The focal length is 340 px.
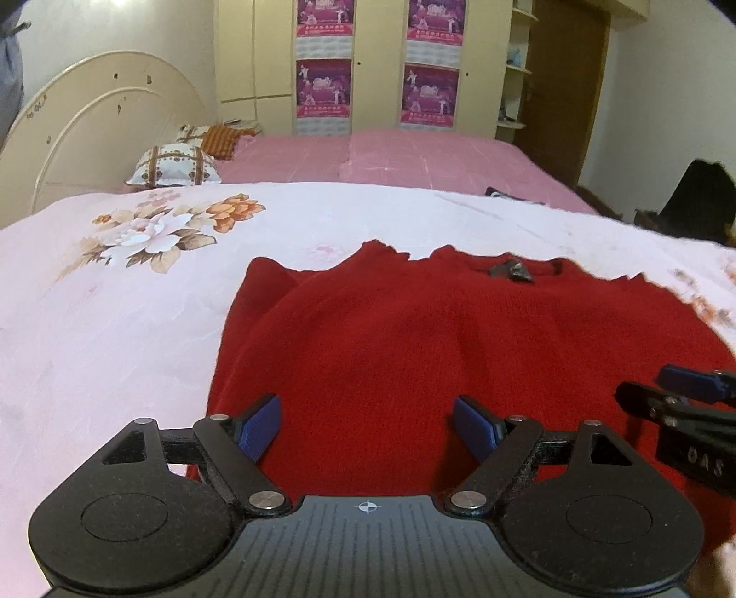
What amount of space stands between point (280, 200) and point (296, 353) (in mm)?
258

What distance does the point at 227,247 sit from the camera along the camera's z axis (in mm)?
305

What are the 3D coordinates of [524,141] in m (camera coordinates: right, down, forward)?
(1.418, -1.616, 2.620)

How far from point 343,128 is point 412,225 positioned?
2289mm

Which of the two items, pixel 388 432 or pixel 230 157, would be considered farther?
pixel 230 157

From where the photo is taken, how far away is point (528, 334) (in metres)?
0.205

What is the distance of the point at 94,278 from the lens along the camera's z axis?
0.854ft

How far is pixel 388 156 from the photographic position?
128.0cm

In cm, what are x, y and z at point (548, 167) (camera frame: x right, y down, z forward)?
(172.2, -145.7, 276.1)

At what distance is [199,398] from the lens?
0.184 metres

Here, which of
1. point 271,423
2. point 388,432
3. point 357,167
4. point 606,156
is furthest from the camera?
point 606,156

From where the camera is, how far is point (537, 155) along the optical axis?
2.695 meters

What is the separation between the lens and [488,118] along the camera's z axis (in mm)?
2152

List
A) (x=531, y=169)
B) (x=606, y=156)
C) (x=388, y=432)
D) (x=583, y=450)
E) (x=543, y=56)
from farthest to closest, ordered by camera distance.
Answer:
(x=606, y=156) → (x=543, y=56) → (x=531, y=169) → (x=388, y=432) → (x=583, y=450)

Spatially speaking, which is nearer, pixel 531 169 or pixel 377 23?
pixel 531 169

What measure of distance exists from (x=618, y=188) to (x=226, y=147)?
318.3 cm

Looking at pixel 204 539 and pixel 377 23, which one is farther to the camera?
pixel 377 23

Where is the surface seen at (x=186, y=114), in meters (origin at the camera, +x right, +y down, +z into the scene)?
(-1.081, -1.208, 1.560)

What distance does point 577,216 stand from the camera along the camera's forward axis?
414 millimetres

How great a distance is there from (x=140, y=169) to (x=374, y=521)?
4.672 feet

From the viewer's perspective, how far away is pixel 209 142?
4.765 feet

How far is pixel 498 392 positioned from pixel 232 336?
15.2 cm

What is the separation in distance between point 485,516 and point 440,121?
2643mm
